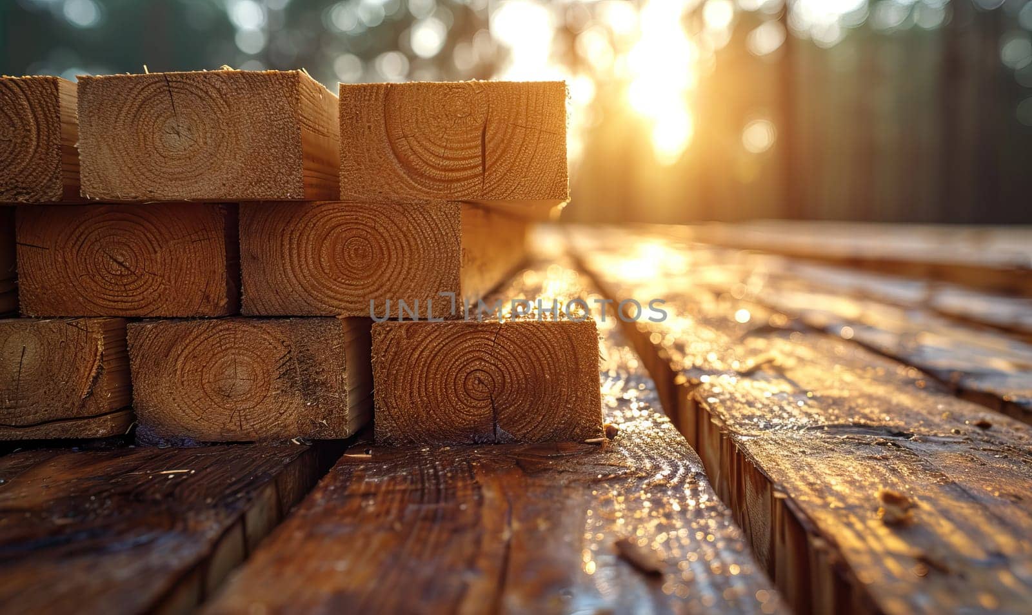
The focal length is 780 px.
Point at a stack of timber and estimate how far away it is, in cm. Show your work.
Position in the image: (438, 261)
Edge pixels: (380, 84), (495, 441)
Apparent size = √((495 − 380)² + (441 − 84)²) = 375 px
Real size ≈ 15.0 cm
Depth = focal length × real size ÷ apparent size = 780 × 15.0 ÷ 375 = 31.2 cm
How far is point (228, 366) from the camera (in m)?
0.32
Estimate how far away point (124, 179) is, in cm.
29.8
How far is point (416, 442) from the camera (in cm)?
31.4
